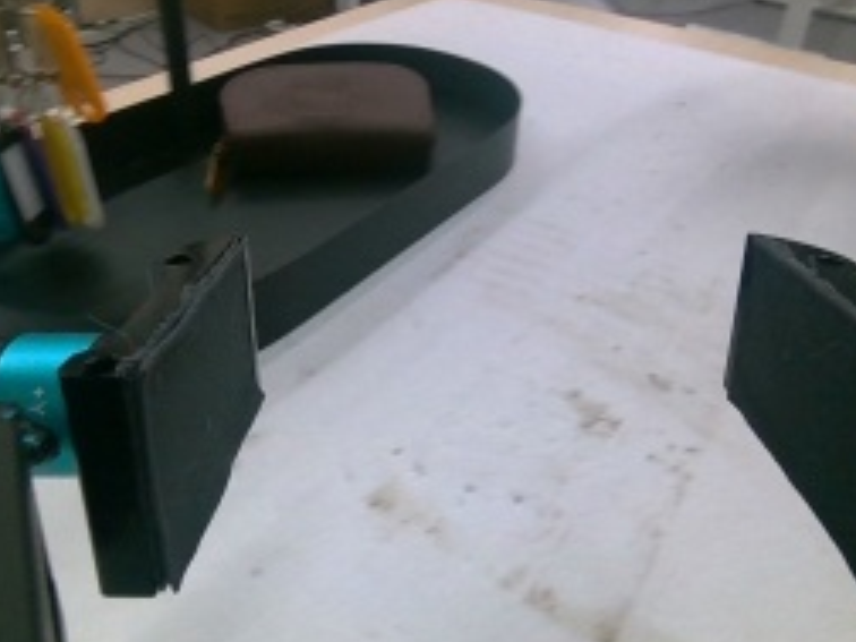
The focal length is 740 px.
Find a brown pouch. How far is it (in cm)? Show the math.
Position in the image: (324, 120)
Endpoints: (224, 130), (433, 112)
Size in pixels = sqrt((433 - 224)^2 + (130 - 112)^2) = 210 px
Real size ≈ 10.3 cm
Depth = focal length * real size / size in pixels = 740 * 10.3 / 210 = 36.3 cm
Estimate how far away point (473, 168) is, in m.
0.343
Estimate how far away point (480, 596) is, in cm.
18.9
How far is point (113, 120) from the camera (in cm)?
34.6
